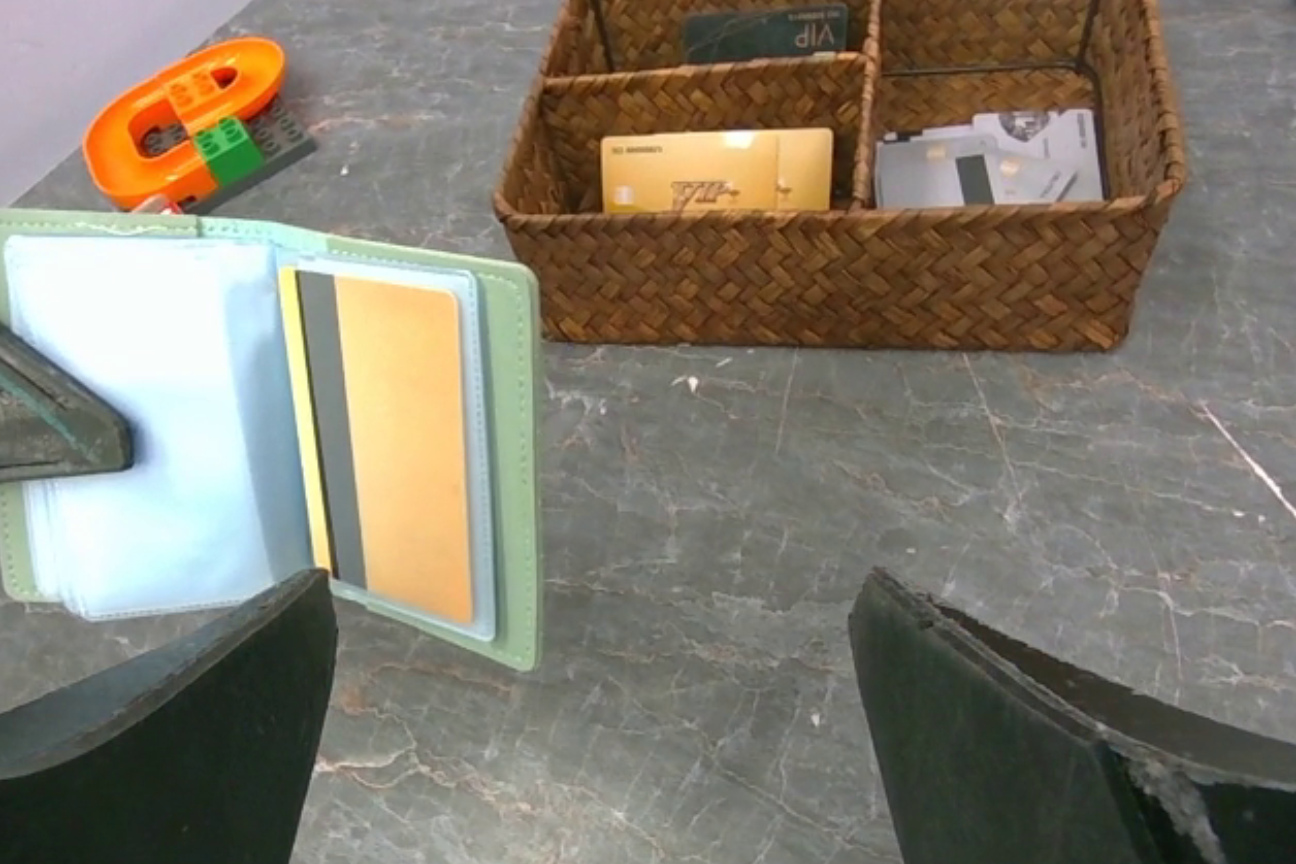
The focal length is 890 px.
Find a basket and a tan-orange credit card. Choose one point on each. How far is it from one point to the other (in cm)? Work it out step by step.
Basket: at (1010, 275), depth ~ 33.8 cm
Tan-orange credit card: at (762, 168), depth ~ 41.5 cm
Offset across the image ~ 10.6 cm
Depth offset = 41.5 - 33.8 = 7.7 cm
Distance = sqrt(offset across the image**2 + depth offset**2) = sqrt(10.6**2 + 7.7**2) = 13.1 cm
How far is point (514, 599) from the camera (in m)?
0.217
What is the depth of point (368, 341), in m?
0.208
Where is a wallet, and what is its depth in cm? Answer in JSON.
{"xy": [312, 359], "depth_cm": 21.9}
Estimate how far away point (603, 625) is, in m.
0.350
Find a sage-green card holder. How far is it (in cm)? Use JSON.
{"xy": [488, 285], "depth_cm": 18.8}
